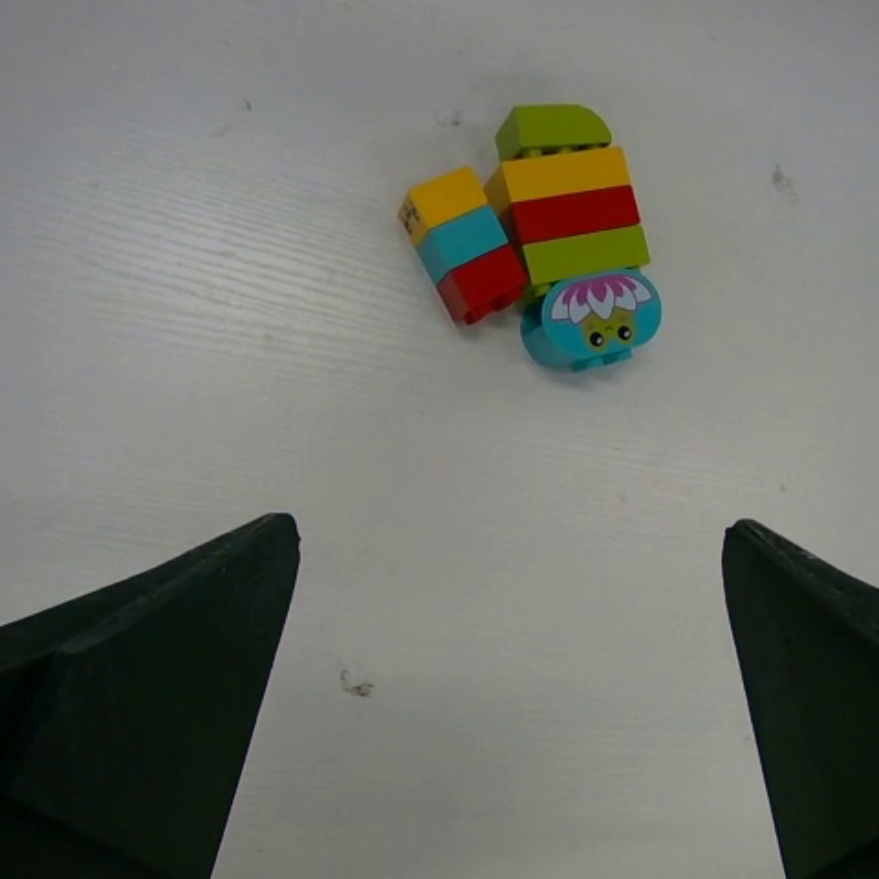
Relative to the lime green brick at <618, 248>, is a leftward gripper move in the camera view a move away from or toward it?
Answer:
Away from
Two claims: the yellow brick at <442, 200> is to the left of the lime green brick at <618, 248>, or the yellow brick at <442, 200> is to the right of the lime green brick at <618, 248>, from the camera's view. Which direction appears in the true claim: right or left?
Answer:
Left
